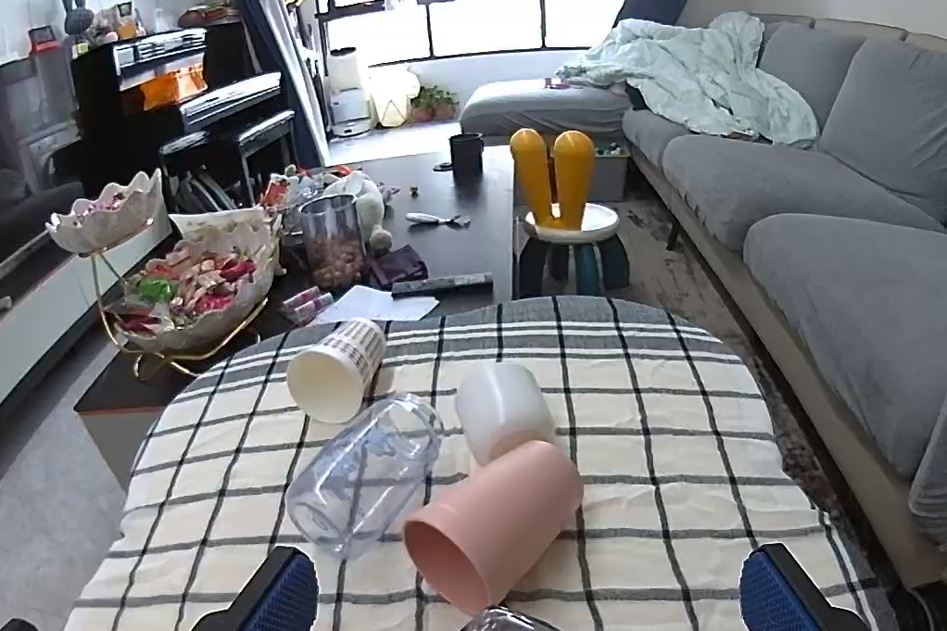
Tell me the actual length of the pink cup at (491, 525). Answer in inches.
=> 4.7 inches.
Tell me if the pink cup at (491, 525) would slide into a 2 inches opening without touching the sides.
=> No.
